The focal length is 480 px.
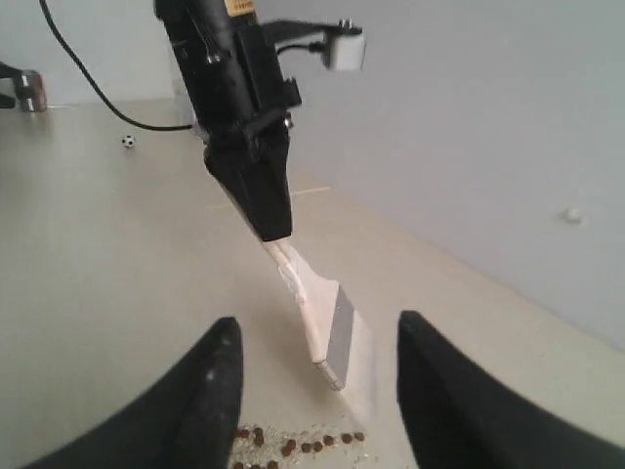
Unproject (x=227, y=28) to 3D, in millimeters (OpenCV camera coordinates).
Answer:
(-47, -104, 271)

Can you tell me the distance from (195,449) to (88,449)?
18 mm

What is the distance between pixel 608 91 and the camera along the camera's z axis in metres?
0.453

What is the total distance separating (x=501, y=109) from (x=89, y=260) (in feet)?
1.906

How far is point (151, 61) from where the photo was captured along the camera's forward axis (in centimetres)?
192.7

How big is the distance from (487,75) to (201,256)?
449 mm

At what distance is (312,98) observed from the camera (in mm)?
1008

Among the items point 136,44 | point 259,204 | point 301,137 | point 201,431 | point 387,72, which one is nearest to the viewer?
point 201,431

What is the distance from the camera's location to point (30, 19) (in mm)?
1720

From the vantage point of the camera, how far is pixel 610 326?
50.9 cm

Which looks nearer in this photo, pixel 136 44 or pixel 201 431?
pixel 201 431

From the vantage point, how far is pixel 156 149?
4.080 feet

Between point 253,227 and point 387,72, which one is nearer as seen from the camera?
point 253,227

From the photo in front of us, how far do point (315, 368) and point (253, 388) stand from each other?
6.4cm

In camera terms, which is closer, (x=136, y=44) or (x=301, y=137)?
(x=301, y=137)

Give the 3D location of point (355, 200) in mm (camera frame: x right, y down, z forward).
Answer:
(85, -28, 915)

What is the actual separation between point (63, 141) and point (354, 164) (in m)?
0.862

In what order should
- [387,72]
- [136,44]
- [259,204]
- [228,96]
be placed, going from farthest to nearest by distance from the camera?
[136,44]
[387,72]
[259,204]
[228,96]

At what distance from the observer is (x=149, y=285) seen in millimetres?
620

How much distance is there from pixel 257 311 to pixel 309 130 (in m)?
0.573

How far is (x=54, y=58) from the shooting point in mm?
1798

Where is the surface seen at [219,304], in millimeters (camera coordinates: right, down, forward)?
(-111, 107, 581)

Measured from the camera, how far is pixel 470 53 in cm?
60.1
